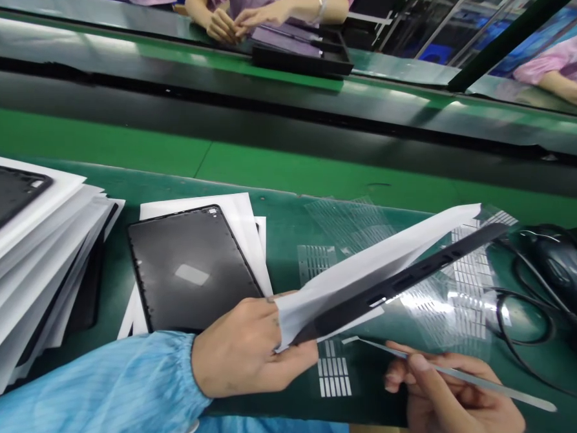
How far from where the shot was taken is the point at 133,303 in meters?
0.20

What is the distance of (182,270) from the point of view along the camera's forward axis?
0.743ft

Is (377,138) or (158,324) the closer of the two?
(158,324)

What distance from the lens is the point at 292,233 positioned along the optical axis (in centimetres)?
30.3

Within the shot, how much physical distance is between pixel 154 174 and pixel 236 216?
0.16 metres

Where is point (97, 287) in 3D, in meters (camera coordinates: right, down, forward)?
(-0.216, 0.106, 0.199)

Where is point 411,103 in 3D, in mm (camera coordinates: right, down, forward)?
(377, -469, 684)

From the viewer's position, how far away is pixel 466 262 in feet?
1.13

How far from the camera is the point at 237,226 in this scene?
27.0cm

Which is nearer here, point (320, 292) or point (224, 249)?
point (320, 292)

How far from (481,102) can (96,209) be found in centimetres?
108.8

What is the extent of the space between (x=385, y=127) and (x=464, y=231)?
345 mm

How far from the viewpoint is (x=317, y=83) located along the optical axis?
0.61 meters

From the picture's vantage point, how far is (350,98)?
2.169 feet

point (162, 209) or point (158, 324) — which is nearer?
point (158, 324)

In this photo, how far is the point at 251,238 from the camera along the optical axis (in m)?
0.27

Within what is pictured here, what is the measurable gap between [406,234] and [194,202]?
252 millimetres

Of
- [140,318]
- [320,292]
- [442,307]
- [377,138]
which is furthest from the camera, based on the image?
[377,138]

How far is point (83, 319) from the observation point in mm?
181

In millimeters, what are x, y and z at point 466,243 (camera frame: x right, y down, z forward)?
(85, 17, 109)

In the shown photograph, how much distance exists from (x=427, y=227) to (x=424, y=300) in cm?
23.6

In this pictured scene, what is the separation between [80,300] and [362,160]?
0.58 m

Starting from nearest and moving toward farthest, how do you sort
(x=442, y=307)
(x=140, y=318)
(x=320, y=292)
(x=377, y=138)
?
(x=320, y=292)
(x=140, y=318)
(x=442, y=307)
(x=377, y=138)
